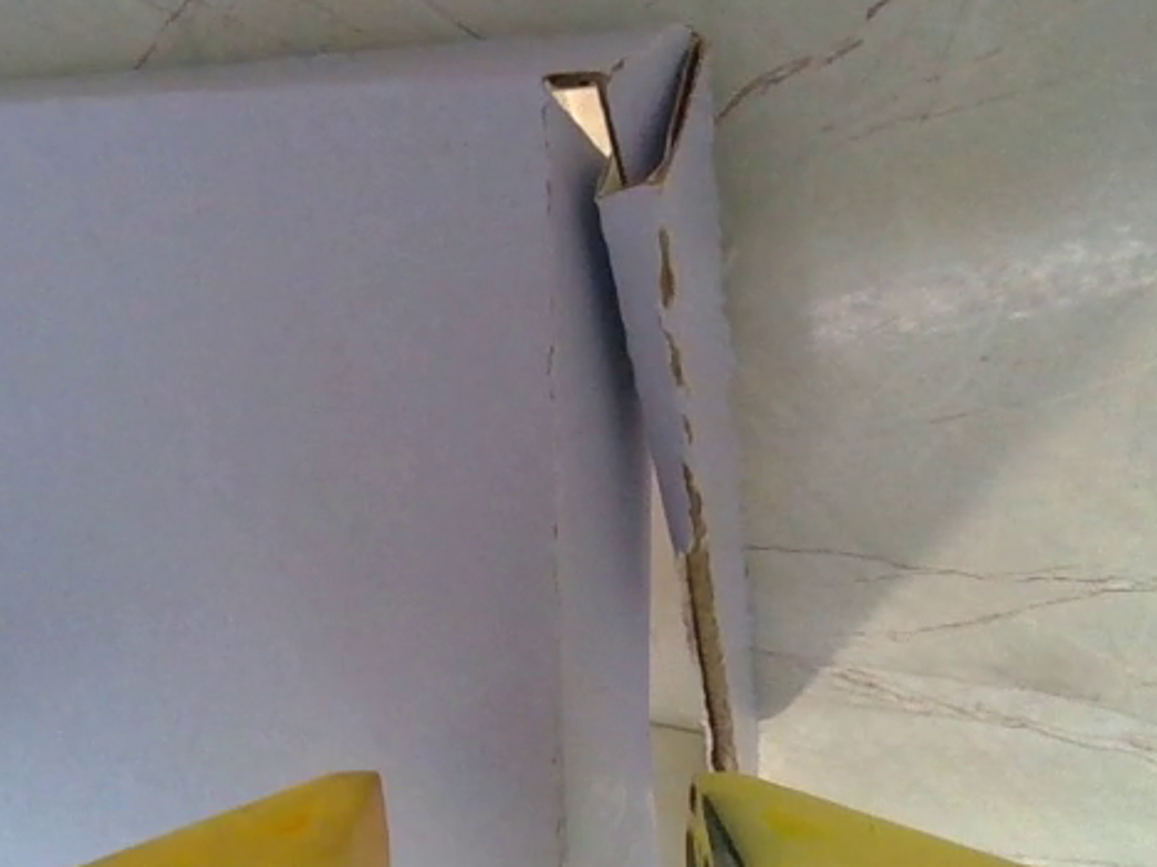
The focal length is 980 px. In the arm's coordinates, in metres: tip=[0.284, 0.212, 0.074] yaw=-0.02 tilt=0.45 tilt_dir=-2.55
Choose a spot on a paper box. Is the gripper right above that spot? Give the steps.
Paper box: pixel (196, 464)
Spot straight below the gripper: (550, 783)
Gap right in the picture ≈ -0.044 m
Gap up in the picture ≈ 0.018 m
Picture right, in the arm's axes = (cos(yaw), sin(yaw)) = (cos(-0.02), sin(-0.02)) = (1.000, -0.020)
Picture up, in the arm's axes = (-sin(yaw), cos(yaw)) = (0.020, 1.000)
Move = gap right × picture right + gap up × picture up = -0.044 × (1.000, -0.020) + 0.018 × (0.020, 1.000) = (-0.044, 0.019) m
New position = tip + move = (0.284, 0.212) + (-0.044, 0.019) = (0.240, 0.231) m
Distance to move = √((-0.044)² + 0.019²) = 0.048 m
Lined up (within 0.02 m)? 0.048 ≥ 0.02, so no
